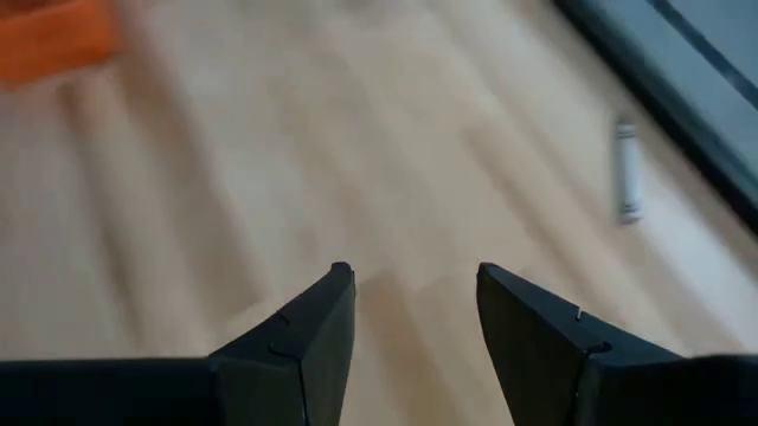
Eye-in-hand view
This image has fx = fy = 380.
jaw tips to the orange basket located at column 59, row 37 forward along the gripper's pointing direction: 8.2 inches
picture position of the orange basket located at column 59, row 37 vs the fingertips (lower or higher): higher
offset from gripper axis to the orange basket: left by 9.9 inches / up by 3.1 inches
